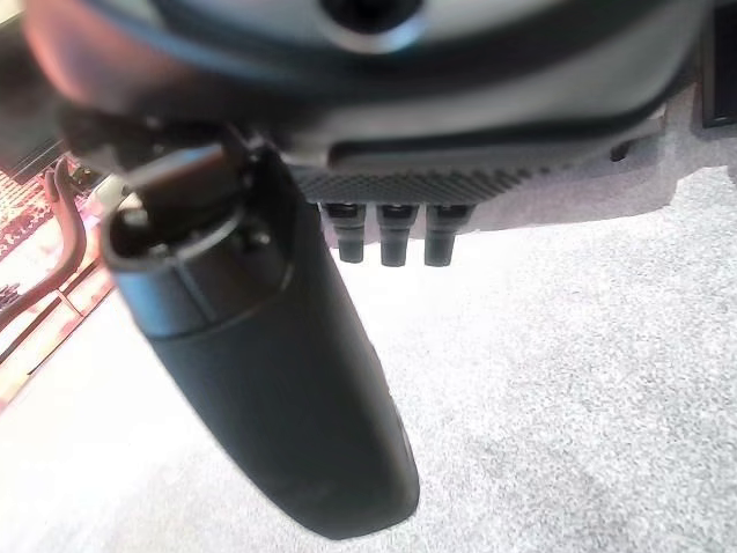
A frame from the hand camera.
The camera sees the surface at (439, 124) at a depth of 0.064 m.
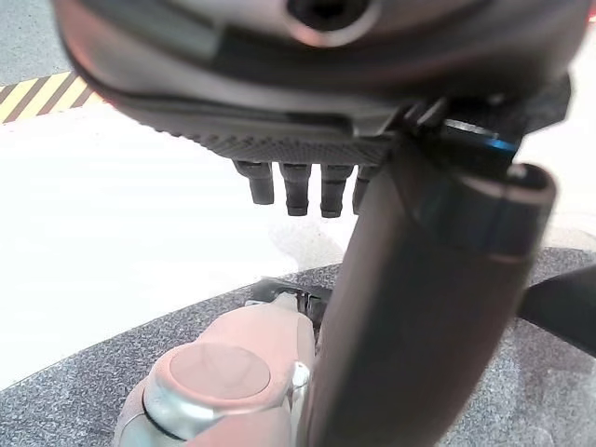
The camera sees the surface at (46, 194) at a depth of 0.495 m.
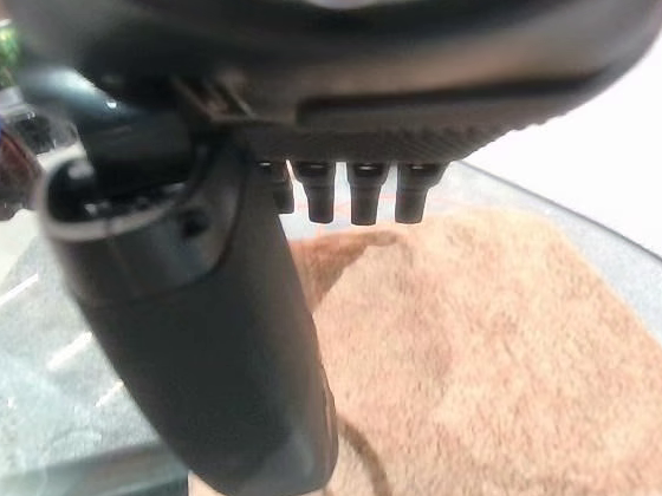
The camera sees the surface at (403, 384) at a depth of 0.184 m.
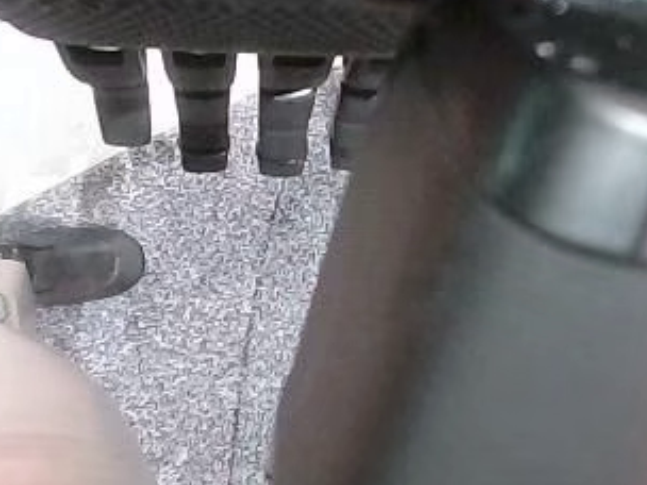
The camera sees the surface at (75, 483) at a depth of 0.150 m.
